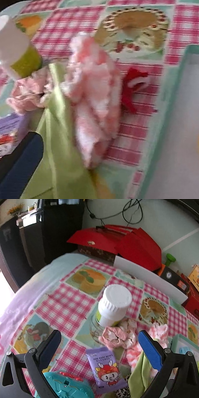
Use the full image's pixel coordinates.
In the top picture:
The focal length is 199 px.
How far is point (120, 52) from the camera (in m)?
0.265
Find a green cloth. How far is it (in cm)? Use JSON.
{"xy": [56, 170], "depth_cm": 14.7}
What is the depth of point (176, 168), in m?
0.156
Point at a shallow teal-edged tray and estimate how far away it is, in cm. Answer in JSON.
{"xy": [185, 54], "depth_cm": 20.1}
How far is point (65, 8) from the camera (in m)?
0.375
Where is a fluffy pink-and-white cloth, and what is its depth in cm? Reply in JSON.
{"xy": [95, 93], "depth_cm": 17.9}
